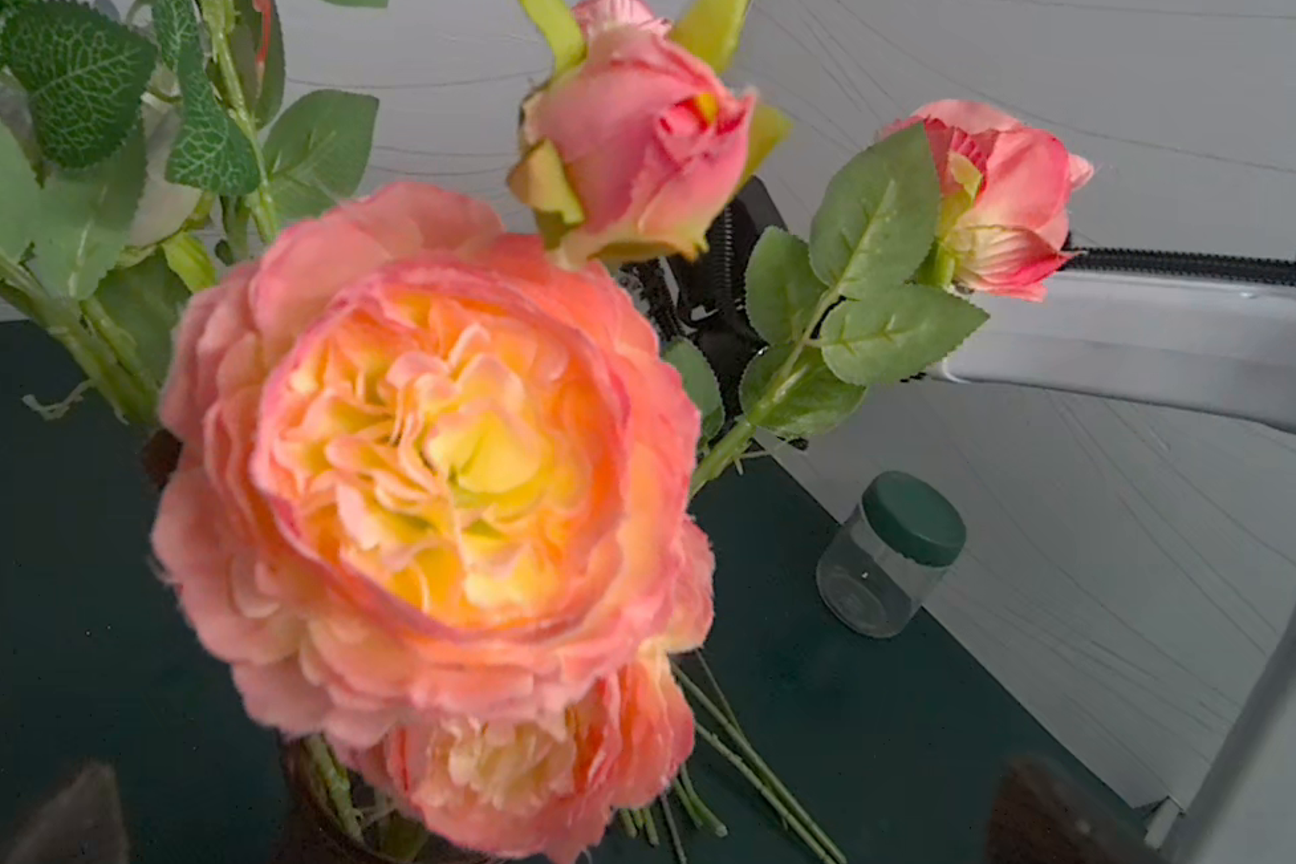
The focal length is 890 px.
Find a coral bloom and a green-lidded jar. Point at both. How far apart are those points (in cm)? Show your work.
Coral bloom: pixel (427, 543), depth ~ 13.0 cm
Green-lidded jar: pixel (897, 543), depth ~ 70.5 cm
Offset in the image plane ~ 32.2 cm
Depth offset = 70.5 - 13.0 = 57.5 cm
Straight-line distance = sqrt(offset in the image plane**2 + depth offset**2) = sqrt(32.2**2 + 57.5**2) = 65.9 cm
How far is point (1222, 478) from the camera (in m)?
0.679
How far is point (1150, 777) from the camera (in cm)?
73.1
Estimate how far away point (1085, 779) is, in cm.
71.5
